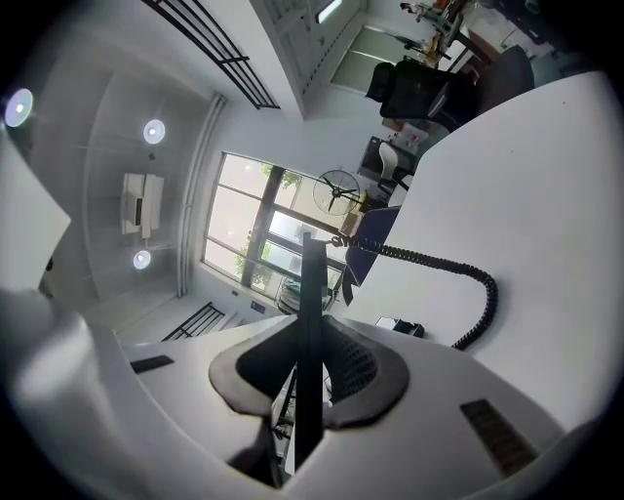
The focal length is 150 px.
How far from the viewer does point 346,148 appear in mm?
2728

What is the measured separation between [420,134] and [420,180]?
9.026 feet

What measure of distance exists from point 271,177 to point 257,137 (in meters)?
1.053

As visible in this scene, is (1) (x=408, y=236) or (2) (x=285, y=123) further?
(2) (x=285, y=123)

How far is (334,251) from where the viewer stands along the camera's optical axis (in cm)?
356.8

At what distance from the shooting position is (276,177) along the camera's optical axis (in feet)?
10.882

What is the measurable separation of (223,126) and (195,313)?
5413mm

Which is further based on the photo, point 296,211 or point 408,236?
point 296,211

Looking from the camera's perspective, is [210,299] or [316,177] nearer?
[316,177]

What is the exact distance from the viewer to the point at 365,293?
49.2 cm

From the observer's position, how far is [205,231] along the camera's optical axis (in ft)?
13.177

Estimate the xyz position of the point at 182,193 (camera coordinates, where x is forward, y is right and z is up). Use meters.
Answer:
(3.170, -3.566, 1.434)

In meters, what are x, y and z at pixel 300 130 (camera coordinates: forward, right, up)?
(2.771, -0.254, 2.550)

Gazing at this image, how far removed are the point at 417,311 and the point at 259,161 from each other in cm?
401.8

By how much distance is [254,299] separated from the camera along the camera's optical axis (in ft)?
12.598

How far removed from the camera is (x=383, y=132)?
2492mm

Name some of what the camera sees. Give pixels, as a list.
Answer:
- coiled cord [449,266]
- handset [313,273]

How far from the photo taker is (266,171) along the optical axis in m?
3.348
